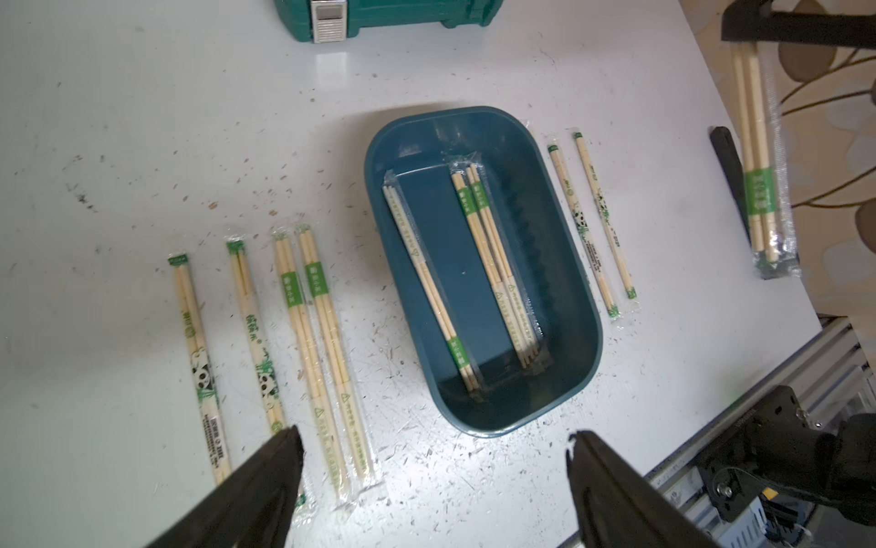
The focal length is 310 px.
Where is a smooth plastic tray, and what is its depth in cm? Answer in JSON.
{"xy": [412, 145], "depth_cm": 27.7}
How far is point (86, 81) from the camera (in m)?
0.243
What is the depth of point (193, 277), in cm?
24.1
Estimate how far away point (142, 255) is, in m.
0.233
